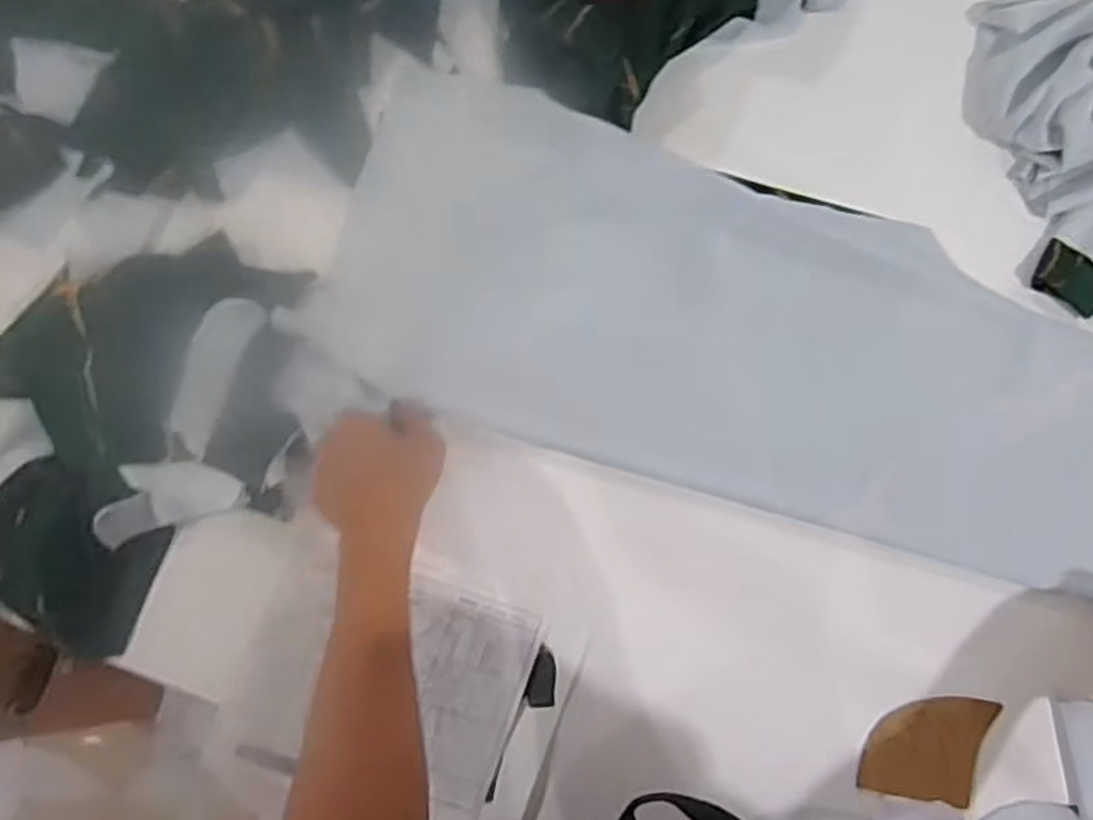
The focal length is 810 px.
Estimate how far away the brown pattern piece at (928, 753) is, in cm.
62.3
